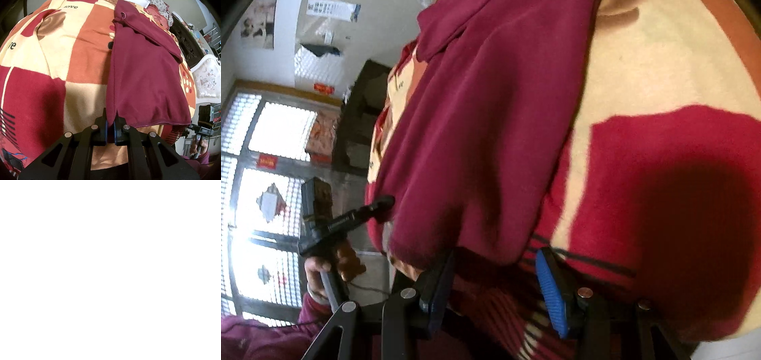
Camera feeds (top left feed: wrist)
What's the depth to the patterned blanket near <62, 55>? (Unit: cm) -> About 13.1 cm.
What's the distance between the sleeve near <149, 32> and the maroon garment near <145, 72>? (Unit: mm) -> About 189 mm.
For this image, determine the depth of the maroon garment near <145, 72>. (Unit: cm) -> About 18.9 cm.
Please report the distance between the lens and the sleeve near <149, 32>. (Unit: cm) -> About 23.5 cm.
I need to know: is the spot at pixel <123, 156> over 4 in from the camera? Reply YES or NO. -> YES.
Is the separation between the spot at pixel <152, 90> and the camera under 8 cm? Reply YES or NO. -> NO.
